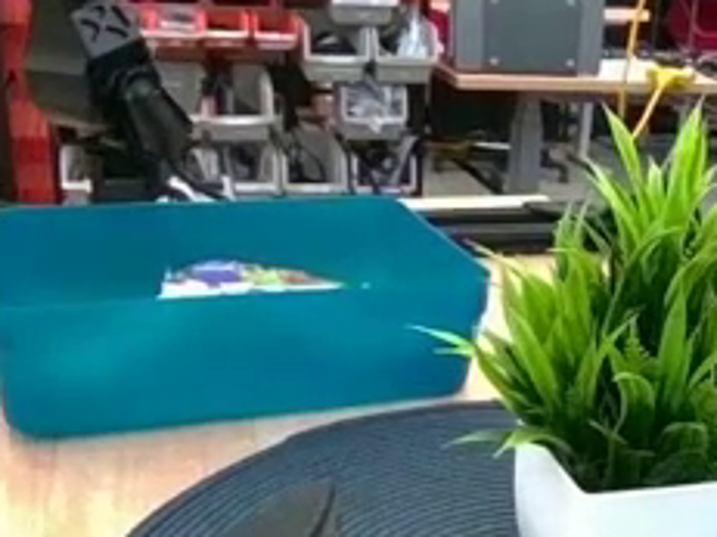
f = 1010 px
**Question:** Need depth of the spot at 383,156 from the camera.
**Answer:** Maybe 94.9 in.

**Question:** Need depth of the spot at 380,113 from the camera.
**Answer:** Maybe 91.9 in.

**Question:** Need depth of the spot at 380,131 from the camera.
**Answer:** Maybe 92.4 in.

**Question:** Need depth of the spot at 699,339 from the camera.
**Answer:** Maybe 12.0 in.

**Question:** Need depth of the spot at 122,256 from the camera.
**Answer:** Maybe 25.2 in.

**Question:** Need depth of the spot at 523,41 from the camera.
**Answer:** Maybe 89.8 in.

